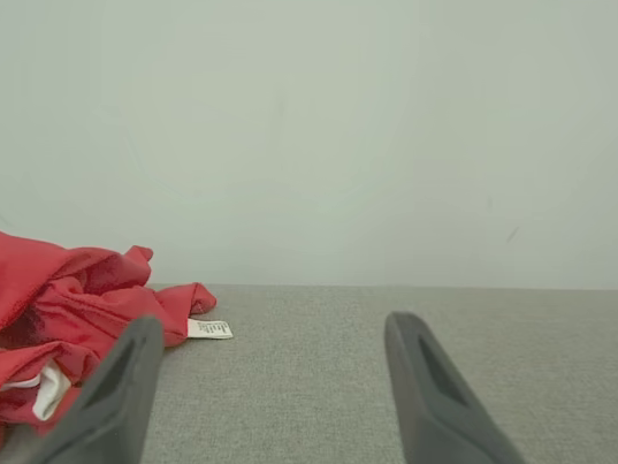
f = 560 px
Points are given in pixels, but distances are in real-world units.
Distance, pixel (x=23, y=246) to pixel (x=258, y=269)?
They're about 0.362 metres apart.
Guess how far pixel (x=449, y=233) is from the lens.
Somewhere near 0.647 metres.
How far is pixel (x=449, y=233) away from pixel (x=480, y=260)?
I get 0.052 metres.
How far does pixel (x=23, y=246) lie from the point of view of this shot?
0.300 metres.
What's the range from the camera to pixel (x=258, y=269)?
0.647 metres from the camera.
